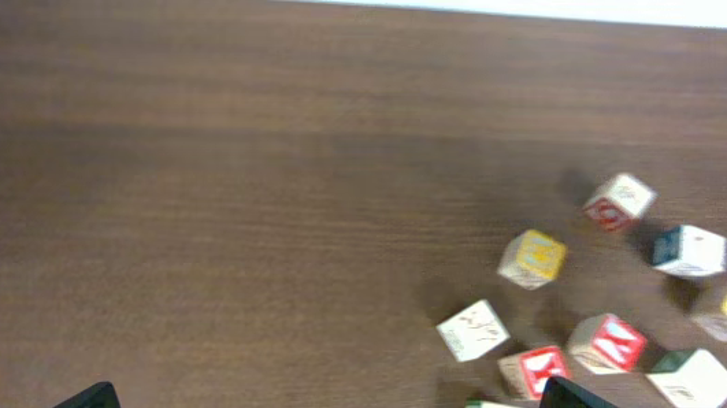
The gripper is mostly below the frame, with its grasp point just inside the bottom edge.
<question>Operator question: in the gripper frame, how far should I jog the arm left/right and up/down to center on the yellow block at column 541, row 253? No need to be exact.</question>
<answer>15 cm right / 8 cm down</answer>
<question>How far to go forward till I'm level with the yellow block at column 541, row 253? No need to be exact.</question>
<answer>22 cm</answer>
